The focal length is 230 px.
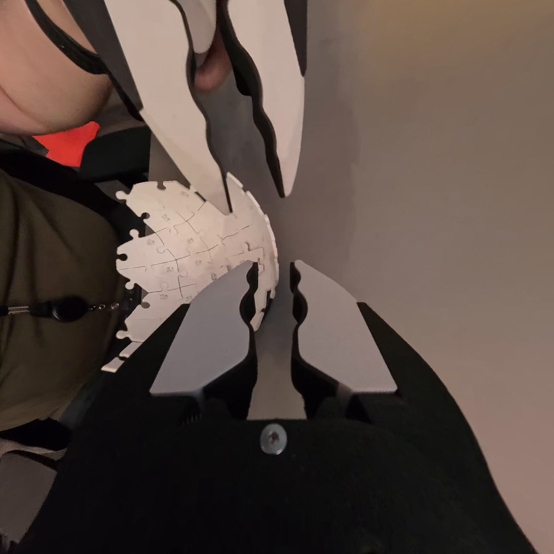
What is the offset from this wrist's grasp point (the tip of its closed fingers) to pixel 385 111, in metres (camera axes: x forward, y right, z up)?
(0.048, 0.091, 0.131)

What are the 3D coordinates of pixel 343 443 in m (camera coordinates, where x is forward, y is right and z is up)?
(0.049, 0.014, -0.035)

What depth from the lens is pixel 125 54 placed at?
91mm

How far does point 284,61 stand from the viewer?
4.28 inches

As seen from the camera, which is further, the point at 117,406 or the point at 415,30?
the point at 415,30

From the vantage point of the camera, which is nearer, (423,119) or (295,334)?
(295,334)

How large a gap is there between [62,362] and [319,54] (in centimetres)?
44.1

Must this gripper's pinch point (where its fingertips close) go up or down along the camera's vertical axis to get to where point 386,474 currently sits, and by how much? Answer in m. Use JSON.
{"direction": "down", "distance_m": 0.045}

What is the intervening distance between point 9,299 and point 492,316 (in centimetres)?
42.3

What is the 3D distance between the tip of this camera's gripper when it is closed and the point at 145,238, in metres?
0.105

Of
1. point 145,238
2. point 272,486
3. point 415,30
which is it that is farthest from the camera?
point 415,30

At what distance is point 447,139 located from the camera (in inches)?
6.91

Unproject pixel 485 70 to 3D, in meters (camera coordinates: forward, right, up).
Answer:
(0.179, 0.160, 0.159)

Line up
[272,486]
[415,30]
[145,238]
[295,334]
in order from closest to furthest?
[272,486] → [295,334] → [145,238] → [415,30]

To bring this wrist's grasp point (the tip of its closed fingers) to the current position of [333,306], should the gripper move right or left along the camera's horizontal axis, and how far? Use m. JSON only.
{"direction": "right", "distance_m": 0.024}

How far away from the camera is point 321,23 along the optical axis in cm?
22.9

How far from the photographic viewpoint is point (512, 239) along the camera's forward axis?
15.2cm

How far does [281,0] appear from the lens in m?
0.102

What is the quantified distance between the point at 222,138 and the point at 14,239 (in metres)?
0.247

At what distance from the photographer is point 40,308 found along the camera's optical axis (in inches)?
9.94

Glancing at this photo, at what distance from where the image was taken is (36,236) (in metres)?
0.266

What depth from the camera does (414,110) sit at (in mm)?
187

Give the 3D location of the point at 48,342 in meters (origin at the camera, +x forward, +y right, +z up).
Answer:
(0.266, -0.262, -0.075)

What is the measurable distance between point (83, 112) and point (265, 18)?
1.009 feet

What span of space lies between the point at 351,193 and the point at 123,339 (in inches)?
14.28

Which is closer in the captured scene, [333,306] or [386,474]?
[386,474]

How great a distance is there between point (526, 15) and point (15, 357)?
1.834 ft
